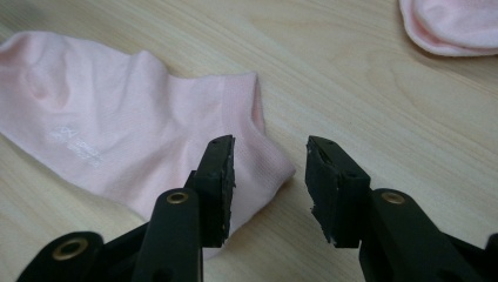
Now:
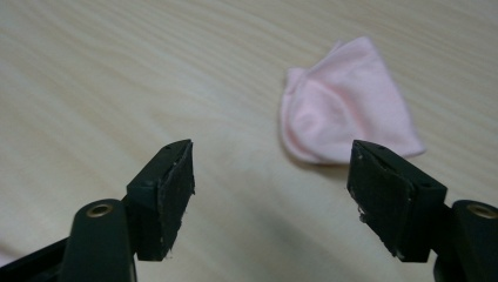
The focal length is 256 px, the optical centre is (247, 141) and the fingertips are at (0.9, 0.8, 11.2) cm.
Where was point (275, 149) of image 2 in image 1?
[397, 48]
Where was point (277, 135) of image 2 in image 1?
[400, 33]
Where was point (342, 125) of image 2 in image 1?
[489, 9]
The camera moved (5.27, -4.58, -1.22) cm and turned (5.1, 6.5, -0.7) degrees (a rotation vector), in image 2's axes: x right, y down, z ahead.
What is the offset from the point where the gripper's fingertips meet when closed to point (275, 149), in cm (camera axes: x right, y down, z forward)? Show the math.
Same point in image 1: (397, 48)
Lens distortion: small
With the camera's turn undone = (397, 48) rotated by (-5.1, -6.5, 0.7) degrees = (358, 79)
Shift in x = 358 − 275 = 83 px
Pixels from centre = 358 − 247 = 111 px
Depth = (focal length × move right − pixels from centre × move ahead) / shift = (256 × 5.27 − 111 × (-1.22)) / 83 = (1349.12 − (-135.42)) / 83 = 1484.54 / 83 = 17.9 cm
Right of the camera = (x − centre x) × depth / focal length = (275 − 247) × 17.9 / 256 = 2.0 cm
Down from the camera = (y − centre y) × depth / focal length = (149 − 141) × 17.9 / 256 = 0.6 cm
Offset = (right, down, depth) − fingertips = (2.0, 0.6, 17.9) − (0.9, 0.8, 11.2) = (1.1, -0.2, 6.7) cm
Between the fingers? no
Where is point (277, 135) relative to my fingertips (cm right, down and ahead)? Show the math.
Same point in image 1: (400, 33)
Lens distortion: small
With the camera's turn undone = (400, 33) rotated by (-5.1, -6.5, 0.7) degrees = (360, 66)
Shift in x = 360 − 277 = 83 px
Pixels from centre = 360 − 247 = 113 px
Depth = (focal length × move right − pixels from centre × move ahead) / shift = (256 × 5.27 − 113 × (-1.22)) / 83 = (1349.12 − (-137.86)) / 83 = 1486.98 / 83 = 17.9 cm
Right of the camera = (x − centre x) × depth / focal length = (277 − 247) × 17.9 / 256 = 2.1 cm
Down from the camera = (y − centre y) × depth / focal length = (135 − 141) × 17.9 / 256 = -0.4 cm
Offset = (right, down, depth) − fingertips = (2.1, -0.4, 17.9) − (0.9, 0.8, 11.2) = (1.2, -1.2, 6.7) cm
Between the fingers? no
